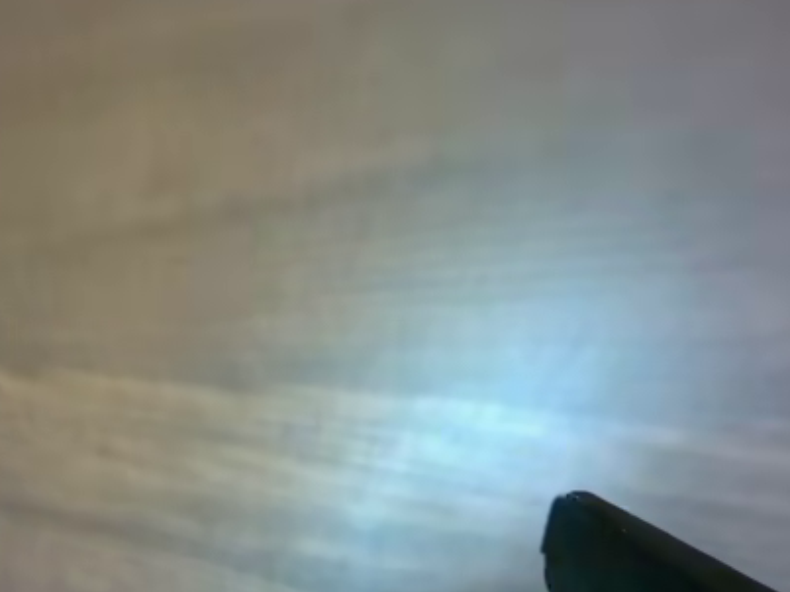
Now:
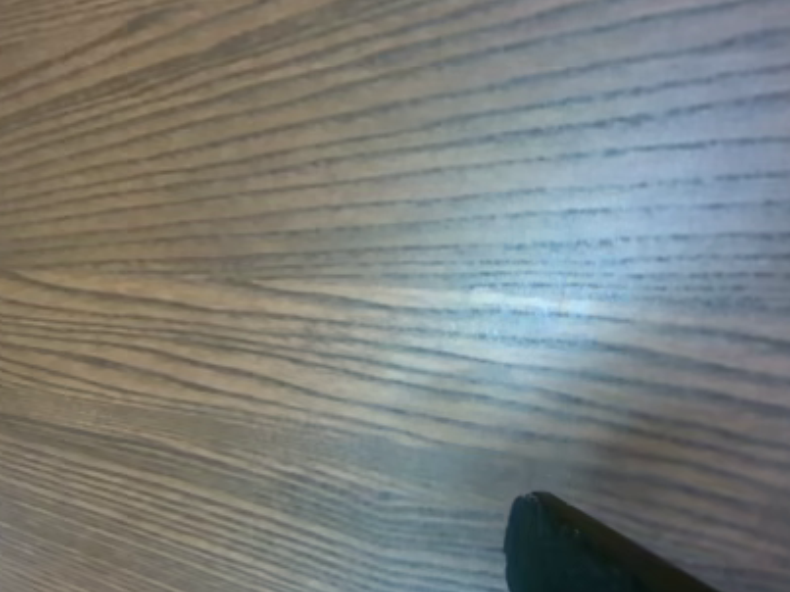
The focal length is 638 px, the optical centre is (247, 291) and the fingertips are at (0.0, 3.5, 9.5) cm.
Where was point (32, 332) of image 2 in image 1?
[42, 424]
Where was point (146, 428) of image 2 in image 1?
[141, 509]
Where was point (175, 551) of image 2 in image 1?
out of view
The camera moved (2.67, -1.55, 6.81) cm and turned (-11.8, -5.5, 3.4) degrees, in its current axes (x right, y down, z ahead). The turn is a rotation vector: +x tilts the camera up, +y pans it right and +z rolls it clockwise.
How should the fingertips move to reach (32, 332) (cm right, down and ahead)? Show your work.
In image 1: (42, 424)
Lens distortion: small
Without the rotation = (42, 424) rotated by (11.8, 5.5, -3.4) degrees = (116, 299)
Disparity in x = 116 - 32 = 84 px
Pixels from centre = 116 - 247 = -131 px
Depth = (focal length * move right - pixels from centre * move ahead) / disparity = (638 * 2.67 - (-131) * 6.81) / 84 = (1703.46 - (-892.11)) / 84 = 2595.57 / 84 = 30.9 cm
Right of the camera = (x - centre x) * depth / focal length = (32 - 247) * 30.9 / 638 = -10.4 cm
Down from the camera = (y - centre y) * depth / focal length = (332 - 291) * 30.9 / 638 = 2.0 cm
Offset = (right, down, depth) - fingertips = (-10.4, 2.0, 30.9) - (0.0, 3.5, 9.5) = (-10.4, -1.5, 21.4) cm
Is that point where the fingertips would close? no
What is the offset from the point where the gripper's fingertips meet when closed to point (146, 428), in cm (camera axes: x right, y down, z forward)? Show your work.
In image 1: (141, 509)
Lens distortion: small
Without the rotation = (141, 509) rotated by (11.8, 5.5, -3.4) degrees = (215, 372)
Disparity in x = 215 - 146 = 69 px
Pixels from centre = 215 - 247 = -32 px
Depth = (focal length * move right - pixels from centre * move ahead) / disparity = (638 * 2.67 - (-32) * 6.81) / 69 = (1703.46 - (-217.92)) / 69 = 1921.38 / 69 = 27.8 cm
Right of the camera = (x - centre x) * depth / focal length = (146 - 247) * 27.8 / 638 = -4.4 cm
Down from the camera = (y - centre y) * depth / focal length = (428 - 291) * 27.8 / 638 = 6.0 cm
Offset = (right, down, depth) - fingertips = (-4.4, 6.0, 27.8) - (0.0, 3.5, 9.5) = (-4.4, 2.5, 18.3) cm
Is that point where the fingertips would close? no
